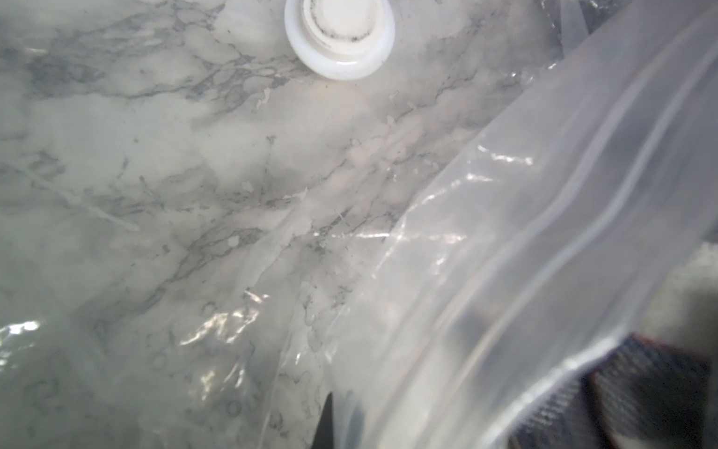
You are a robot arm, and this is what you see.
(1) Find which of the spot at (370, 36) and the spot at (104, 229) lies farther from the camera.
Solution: the spot at (370, 36)
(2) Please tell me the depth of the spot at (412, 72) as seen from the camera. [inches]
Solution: 7.3 inches
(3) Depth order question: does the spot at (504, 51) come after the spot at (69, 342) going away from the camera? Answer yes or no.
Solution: yes
